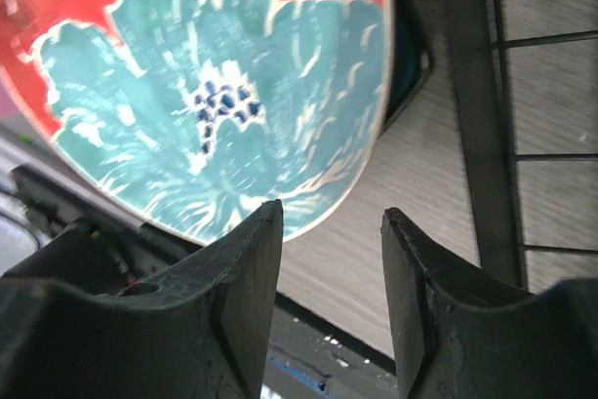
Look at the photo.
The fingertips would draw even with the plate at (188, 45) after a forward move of 65 mm.
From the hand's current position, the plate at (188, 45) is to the left.
